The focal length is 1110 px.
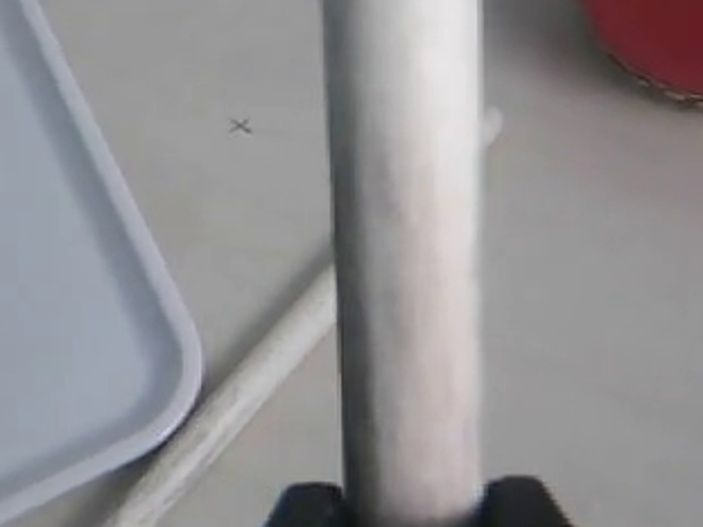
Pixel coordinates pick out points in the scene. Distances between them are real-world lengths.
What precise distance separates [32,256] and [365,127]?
316mm

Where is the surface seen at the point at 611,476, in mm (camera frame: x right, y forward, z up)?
(78, 333, -64)

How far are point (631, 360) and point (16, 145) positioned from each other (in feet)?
0.763

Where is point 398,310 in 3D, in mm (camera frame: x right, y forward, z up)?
(4, 97, -4)

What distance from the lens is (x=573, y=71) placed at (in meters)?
0.411

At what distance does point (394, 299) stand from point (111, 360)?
284 millimetres

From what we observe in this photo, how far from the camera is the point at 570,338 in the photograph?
0.357 meters

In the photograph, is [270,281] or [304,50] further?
[304,50]

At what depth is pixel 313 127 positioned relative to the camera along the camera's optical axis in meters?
0.409

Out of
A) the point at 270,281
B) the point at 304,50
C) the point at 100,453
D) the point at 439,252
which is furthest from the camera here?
the point at 304,50

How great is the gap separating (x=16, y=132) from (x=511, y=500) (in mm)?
346

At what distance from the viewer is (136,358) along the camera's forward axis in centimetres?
36.7

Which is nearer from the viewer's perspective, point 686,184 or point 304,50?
point 686,184

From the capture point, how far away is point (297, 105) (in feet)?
1.361

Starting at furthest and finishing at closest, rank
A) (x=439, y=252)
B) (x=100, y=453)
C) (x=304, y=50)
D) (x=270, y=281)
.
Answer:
(x=304, y=50) > (x=270, y=281) > (x=100, y=453) > (x=439, y=252)

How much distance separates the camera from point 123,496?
0.345 m

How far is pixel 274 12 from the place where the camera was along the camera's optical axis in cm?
43.9

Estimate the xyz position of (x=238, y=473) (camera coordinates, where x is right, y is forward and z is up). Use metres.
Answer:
(-0.035, 0.345, -0.065)

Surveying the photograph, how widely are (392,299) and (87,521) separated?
0.884 feet

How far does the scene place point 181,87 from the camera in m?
0.424

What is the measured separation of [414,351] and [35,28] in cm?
37.5

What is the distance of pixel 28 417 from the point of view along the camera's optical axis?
1.180 ft

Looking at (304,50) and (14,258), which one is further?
(304,50)
